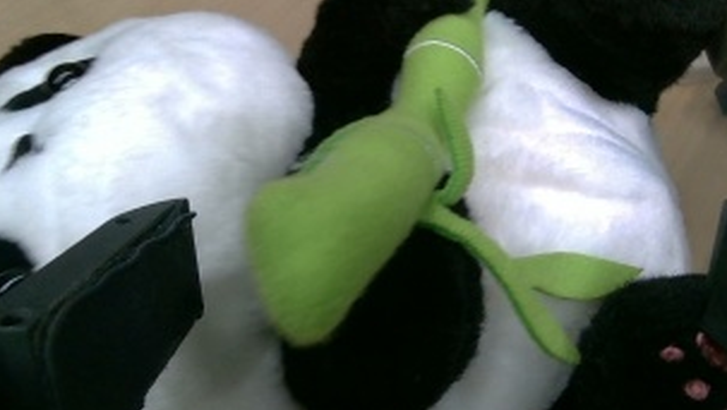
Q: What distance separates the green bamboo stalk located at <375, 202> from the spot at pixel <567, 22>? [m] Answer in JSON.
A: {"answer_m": 0.085}
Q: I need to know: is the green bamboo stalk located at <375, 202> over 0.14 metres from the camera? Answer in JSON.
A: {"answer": false}
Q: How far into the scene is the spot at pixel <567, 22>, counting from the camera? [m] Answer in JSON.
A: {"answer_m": 0.129}
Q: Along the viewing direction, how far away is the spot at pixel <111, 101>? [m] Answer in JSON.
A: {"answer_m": 0.115}
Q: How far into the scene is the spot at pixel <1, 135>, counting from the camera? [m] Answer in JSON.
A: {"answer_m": 0.121}
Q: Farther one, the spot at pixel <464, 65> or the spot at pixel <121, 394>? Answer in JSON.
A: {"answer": "spot at pixel <464, 65>"}
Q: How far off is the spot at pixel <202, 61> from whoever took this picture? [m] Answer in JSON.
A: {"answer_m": 0.127}
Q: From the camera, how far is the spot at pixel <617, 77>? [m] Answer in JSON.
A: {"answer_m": 0.132}
